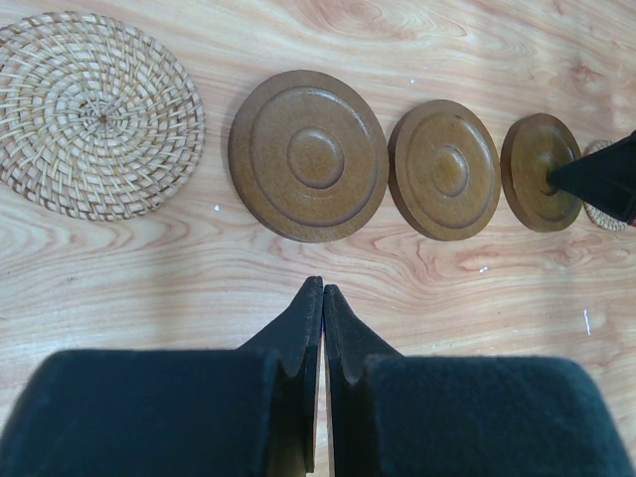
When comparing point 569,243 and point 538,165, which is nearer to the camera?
point 538,165

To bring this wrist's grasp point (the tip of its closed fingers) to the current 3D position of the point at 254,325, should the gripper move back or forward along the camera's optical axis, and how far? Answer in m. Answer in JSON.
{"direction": "forward", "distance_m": 0.085}

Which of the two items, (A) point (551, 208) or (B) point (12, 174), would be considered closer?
(B) point (12, 174)

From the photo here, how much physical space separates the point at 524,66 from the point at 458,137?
129 mm

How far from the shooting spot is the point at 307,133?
0.25 m

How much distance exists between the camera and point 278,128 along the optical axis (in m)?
0.24

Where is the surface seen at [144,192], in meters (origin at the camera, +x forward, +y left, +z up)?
(0.206, 0.096, 0.027)

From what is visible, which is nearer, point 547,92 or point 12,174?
point 12,174

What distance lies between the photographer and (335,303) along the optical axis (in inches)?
4.60

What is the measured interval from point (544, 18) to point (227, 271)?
15.52 inches

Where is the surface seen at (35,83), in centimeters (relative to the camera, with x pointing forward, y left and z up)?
(18.6, 14.0, 7.7)

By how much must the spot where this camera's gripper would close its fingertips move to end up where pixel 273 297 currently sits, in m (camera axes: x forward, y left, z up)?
(0.091, 0.030, -0.016)

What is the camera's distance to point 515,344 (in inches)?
13.25

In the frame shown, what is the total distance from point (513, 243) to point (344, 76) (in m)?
0.21

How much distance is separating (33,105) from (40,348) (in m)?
0.12

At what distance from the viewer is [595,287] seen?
39.5 centimetres

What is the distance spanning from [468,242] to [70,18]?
299mm

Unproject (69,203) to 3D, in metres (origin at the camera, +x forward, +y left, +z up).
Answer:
(0.190, 0.126, 0.019)

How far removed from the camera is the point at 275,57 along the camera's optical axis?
24.9cm

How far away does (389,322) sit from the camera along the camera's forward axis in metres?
0.28

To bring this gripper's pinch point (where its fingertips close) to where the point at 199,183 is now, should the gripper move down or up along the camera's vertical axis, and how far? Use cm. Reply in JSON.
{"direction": "up", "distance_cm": 5.2}

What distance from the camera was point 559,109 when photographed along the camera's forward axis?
1.258 feet

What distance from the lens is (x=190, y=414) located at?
0.03 metres

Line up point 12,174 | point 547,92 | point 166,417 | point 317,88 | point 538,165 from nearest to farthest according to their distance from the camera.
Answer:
point 166,417, point 12,174, point 317,88, point 538,165, point 547,92

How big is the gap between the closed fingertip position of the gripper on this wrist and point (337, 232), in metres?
0.10

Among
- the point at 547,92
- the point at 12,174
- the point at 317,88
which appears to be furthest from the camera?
the point at 547,92

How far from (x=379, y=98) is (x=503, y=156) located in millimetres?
132
